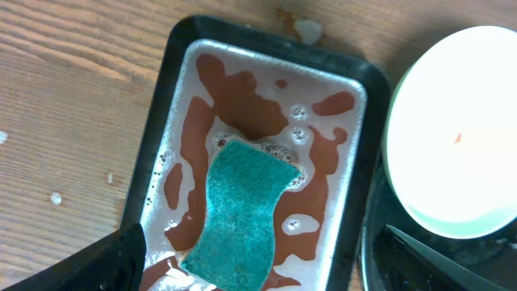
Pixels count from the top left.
<question>Estimate the sideways and vertical offset of the soapy red-stained tray at (252,86) from the gripper's line of sight. In cm, please.</question>
<answer>left 0.8 cm, up 1.5 cm</answer>
<question>Sideways adjustment for the black tray at (198,27) (cm)?</question>
<answer>left 5.5 cm</answer>
<question>Under 30 cm from my fingertips to the green sponge at (250,177)? Return a boolean.</question>
<answer>true</answer>
<question>Depth to the soapy red-stained tray at (252,86), please. In cm, please.</question>
<answer>roughly 24.4 cm</answer>
<question>I want to point straight at the black tray at (198,27). In my camera view, up or down?</question>
<answer>up</answer>
<question>What forward advance puts the fingertips level with the black tray at (198,27) (cm)?</question>
<answer>roughly 18.1 cm</answer>
